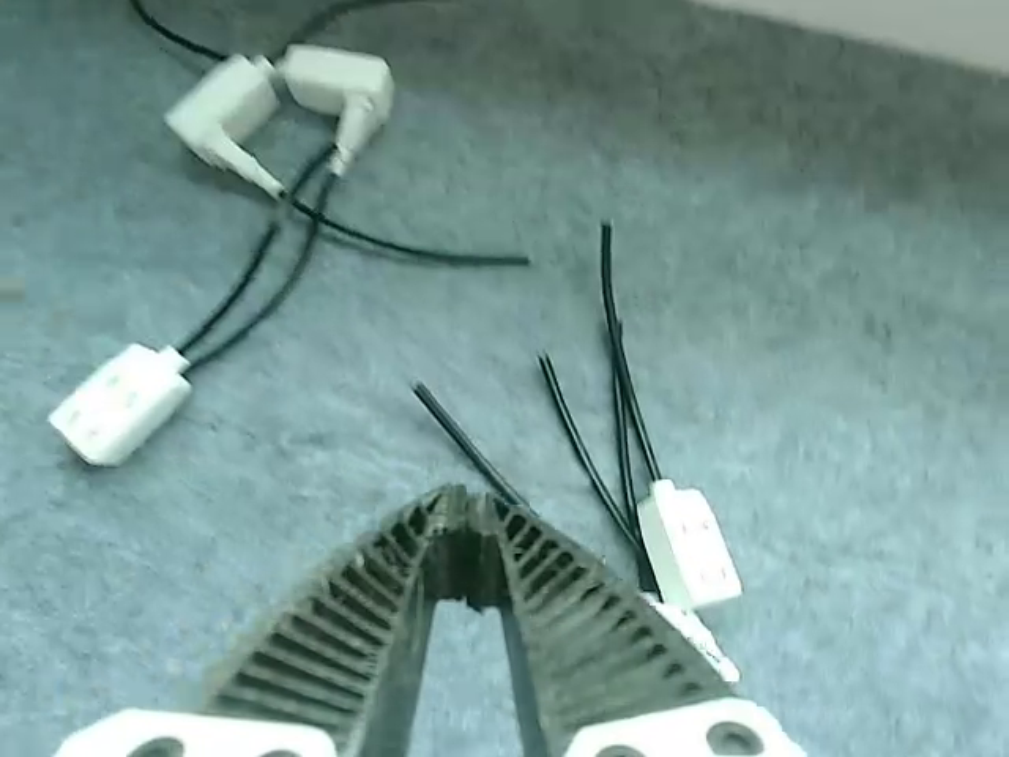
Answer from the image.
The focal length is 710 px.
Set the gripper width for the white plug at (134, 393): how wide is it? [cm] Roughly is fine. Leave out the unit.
3

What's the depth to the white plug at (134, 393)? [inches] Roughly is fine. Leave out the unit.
12

